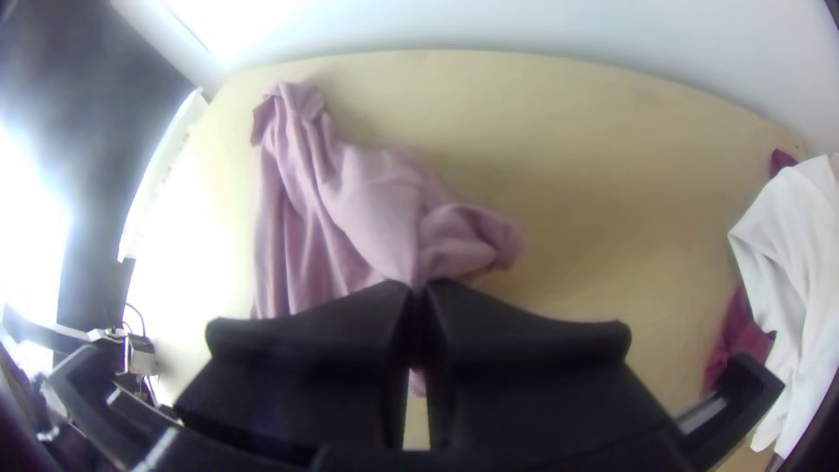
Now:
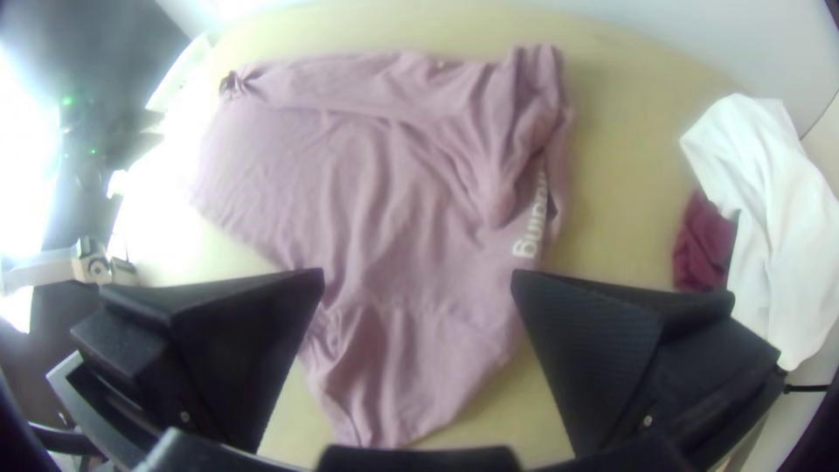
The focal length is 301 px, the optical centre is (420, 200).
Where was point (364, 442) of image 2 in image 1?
out of view
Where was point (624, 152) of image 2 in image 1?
[669, 261]
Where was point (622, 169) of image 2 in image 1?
[666, 283]
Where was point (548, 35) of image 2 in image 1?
[582, 99]
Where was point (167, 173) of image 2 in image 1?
[174, 252]
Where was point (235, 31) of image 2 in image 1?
[232, 85]
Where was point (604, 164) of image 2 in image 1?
[647, 281]
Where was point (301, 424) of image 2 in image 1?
out of view
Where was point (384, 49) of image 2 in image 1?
[390, 126]
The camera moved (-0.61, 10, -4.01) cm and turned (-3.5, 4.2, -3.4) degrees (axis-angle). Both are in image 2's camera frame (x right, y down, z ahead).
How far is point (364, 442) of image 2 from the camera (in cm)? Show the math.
In image 1: out of view, so can't triangulate
Depth ≈ 20.4 cm
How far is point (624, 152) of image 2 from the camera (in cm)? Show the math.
In image 1: (669, 261)
Lens distortion: too large to triangulate
Depth ≈ 24.6 cm
